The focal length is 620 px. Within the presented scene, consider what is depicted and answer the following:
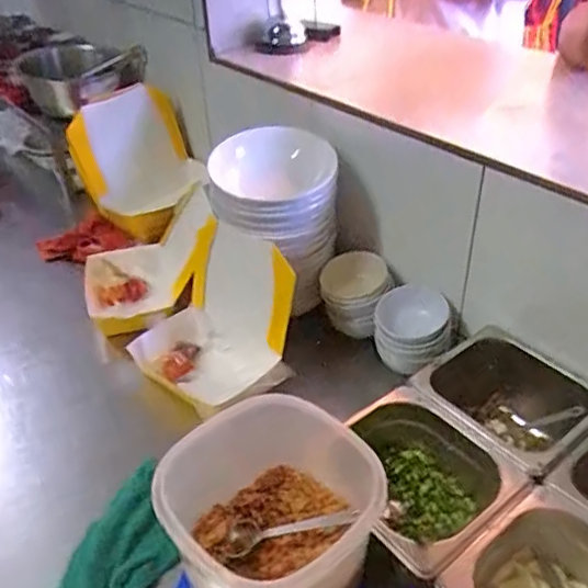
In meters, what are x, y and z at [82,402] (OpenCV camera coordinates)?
(-0.314, 0.161, 0.917)

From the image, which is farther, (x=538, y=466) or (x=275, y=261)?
(x=275, y=261)

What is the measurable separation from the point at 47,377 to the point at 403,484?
533mm

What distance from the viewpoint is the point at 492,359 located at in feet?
2.410

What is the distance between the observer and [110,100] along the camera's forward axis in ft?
3.822

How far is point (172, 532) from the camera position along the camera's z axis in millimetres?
489

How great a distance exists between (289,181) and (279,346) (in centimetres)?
23.3

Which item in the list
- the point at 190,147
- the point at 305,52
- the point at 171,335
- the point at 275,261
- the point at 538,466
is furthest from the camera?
the point at 190,147

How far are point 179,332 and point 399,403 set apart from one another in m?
0.371

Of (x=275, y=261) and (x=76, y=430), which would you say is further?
(x=76, y=430)

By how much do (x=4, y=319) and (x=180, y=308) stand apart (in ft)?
2.326

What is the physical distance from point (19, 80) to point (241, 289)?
2.829ft

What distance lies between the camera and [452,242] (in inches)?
32.14

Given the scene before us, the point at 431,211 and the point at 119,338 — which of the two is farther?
the point at 119,338

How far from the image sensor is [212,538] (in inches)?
22.03

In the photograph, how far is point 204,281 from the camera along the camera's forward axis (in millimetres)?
877

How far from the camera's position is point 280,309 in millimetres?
798

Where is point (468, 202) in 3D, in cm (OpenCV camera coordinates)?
(22.7, -11.9, 80.0)

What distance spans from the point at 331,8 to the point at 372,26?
0.266 ft

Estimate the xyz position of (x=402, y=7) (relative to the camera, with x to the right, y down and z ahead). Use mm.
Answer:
(264, -701, 1507)

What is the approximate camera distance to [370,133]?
0.860 metres

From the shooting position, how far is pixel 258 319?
0.873m

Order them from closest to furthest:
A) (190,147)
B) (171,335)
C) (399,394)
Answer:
1. (399,394)
2. (171,335)
3. (190,147)
